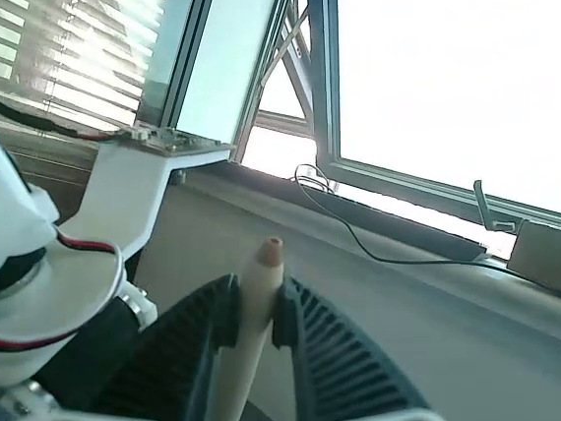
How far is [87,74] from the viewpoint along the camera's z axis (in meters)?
0.665

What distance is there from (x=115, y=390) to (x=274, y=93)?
4.173 ft

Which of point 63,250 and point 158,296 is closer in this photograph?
point 63,250

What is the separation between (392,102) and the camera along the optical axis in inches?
35.22

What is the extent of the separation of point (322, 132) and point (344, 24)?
0.239 m

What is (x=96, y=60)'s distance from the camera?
0.671m

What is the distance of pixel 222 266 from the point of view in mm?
625

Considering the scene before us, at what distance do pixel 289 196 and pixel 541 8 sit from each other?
1.578 feet

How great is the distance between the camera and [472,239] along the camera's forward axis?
0.410 metres

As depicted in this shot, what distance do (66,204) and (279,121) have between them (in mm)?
773

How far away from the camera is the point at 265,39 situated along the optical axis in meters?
0.884

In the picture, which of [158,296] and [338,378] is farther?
[158,296]

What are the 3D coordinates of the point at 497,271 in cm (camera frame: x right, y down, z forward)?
(19.0, 5.4, 39.0)

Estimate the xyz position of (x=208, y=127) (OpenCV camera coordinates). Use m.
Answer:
(-0.135, -0.156, 0.828)

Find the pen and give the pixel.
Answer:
[260,280]

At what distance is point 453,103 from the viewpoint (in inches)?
31.43

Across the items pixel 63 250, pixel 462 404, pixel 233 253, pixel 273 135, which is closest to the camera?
pixel 63 250

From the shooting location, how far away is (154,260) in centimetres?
72.2
